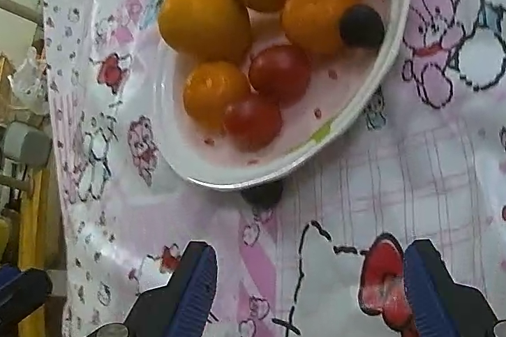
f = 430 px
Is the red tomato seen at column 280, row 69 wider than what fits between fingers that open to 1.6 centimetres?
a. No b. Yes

b

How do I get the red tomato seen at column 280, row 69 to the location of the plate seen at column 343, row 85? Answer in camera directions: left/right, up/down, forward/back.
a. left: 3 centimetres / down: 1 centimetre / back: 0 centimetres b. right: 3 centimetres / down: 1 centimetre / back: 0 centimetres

b

